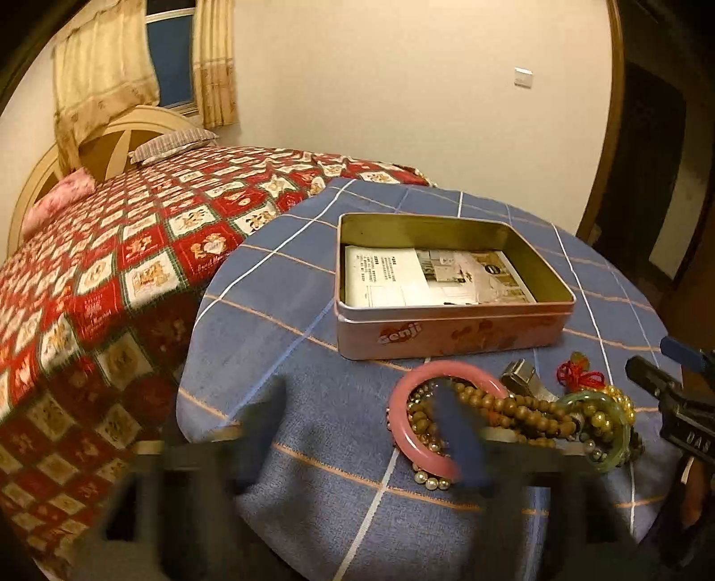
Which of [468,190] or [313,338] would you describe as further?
[468,190]

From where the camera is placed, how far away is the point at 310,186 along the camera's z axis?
48.2 centimetres

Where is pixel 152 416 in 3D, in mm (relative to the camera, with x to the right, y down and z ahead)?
(-342, 179, 329)

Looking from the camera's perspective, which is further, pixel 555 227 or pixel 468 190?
pixel 468 190

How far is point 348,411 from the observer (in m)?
0.158

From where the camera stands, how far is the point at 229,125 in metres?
1.753

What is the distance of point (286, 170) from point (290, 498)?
61.1cm

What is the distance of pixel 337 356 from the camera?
0.194 meters

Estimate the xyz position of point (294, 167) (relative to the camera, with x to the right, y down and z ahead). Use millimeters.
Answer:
(-154, -326, 569)

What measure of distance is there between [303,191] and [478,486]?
0.493m

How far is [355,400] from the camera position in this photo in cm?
16.6

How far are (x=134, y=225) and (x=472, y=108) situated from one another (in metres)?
1.502

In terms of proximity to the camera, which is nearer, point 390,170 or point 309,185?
point 309,185

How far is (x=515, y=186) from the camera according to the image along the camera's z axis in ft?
3.789

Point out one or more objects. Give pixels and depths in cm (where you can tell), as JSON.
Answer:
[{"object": "bed", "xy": [112, 268]}, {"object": "pink tin", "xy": [447, 331], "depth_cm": 18.3}, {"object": "pink bangle", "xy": [402, 429]}]

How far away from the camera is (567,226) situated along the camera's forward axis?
1.055m

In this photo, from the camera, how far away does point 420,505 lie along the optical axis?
111 millimetres

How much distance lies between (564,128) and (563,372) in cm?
134.3
